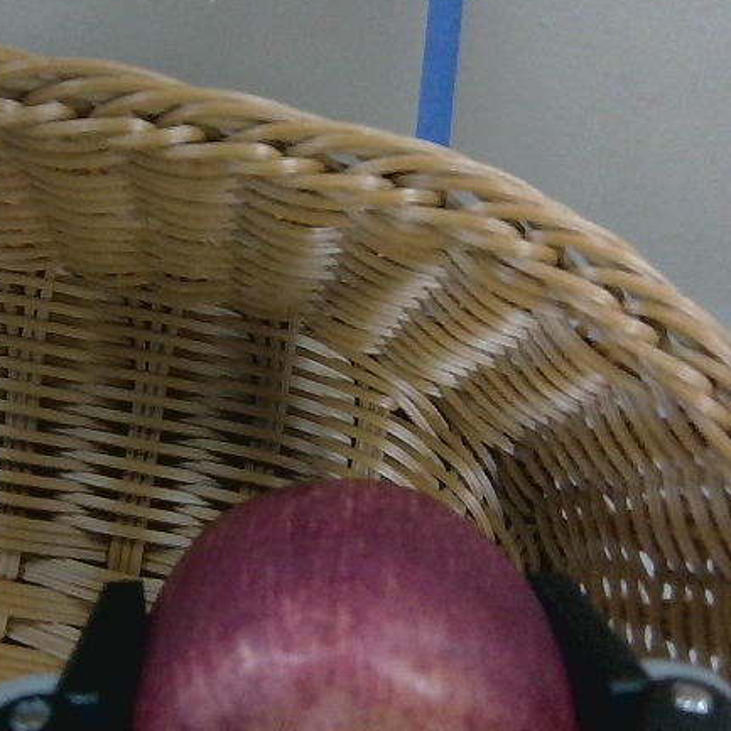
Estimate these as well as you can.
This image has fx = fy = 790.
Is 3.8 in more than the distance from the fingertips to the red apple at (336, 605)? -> Yes
